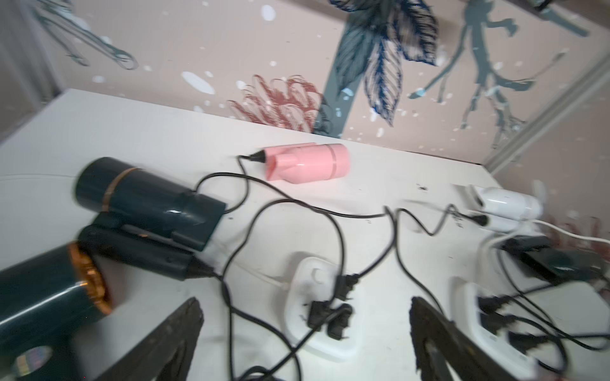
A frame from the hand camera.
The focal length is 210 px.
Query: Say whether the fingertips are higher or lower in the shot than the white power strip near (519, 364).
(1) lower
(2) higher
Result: 2
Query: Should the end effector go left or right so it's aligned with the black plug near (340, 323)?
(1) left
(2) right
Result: 2
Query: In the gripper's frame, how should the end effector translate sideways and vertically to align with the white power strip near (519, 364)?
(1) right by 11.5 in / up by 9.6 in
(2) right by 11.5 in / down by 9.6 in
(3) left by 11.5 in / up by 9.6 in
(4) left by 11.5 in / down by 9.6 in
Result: 2
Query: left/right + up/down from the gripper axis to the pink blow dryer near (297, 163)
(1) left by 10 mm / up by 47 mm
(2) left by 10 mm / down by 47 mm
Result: 2
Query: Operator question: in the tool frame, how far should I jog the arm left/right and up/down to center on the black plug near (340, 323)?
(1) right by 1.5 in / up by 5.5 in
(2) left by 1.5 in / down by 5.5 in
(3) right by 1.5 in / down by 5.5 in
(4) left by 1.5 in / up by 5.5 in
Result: 3
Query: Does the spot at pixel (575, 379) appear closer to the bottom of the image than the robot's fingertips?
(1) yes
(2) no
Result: 1
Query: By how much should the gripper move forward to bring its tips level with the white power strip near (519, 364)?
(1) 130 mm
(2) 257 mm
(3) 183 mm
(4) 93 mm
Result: 4
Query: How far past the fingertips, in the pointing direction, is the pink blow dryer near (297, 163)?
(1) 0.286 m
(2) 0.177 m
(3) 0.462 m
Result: 1
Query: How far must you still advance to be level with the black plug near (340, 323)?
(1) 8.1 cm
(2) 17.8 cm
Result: 1
